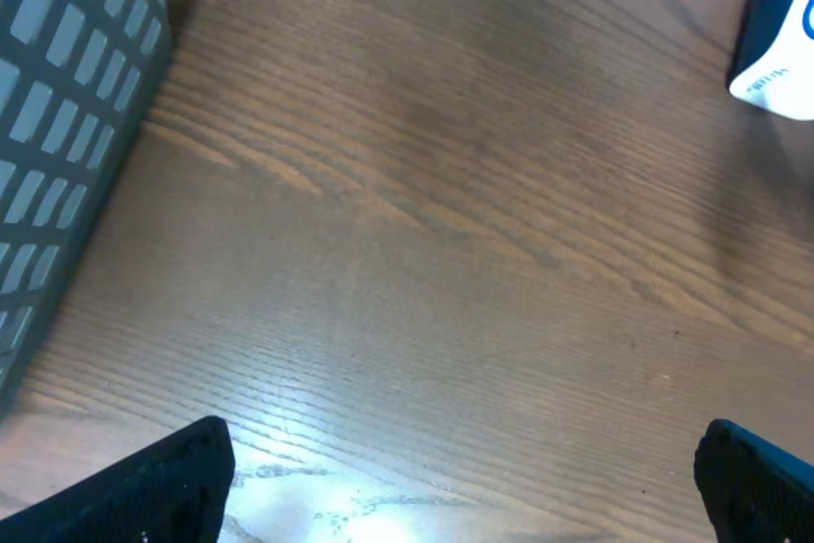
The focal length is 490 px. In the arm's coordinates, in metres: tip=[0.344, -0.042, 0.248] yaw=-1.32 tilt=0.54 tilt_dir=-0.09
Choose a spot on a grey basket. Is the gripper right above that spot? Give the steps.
Grey basket: at (71, 53)
Spot straight below the gripper: (388, 336)
Gap right in the image ≈ -0.150 m
Gap up in the image ≈ 0.135 m
Image right, in the arm's axes = (cos(yaw), sin(yaw)) = (cos(-1.32), sin(-1.32)) = (0.248, -0.969)
Image up, in the arm's axes = (-sin(yaw), cos(yaw)) = (0.969, 0.248)
Move = gap right × image right + gap up × image up = -0.150 × (0.248, -0.969) + 0.135 × (0.969, 0.248) = (0.094, 0.179) m
Goal = tip + move = (0.344, -0.042) + (0.094, 0.179) = (0.438, 0.137) m
Length of the move = √(0.094² + 0.179²) = 0.202 m
Lined up (within 0.02 m)? 0.202 ≥ 0.02, so no
